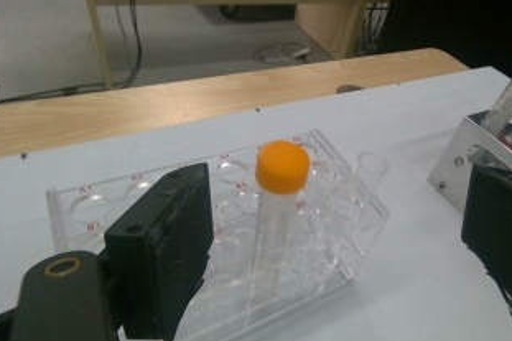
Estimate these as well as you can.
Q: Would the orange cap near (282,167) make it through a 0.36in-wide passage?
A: no
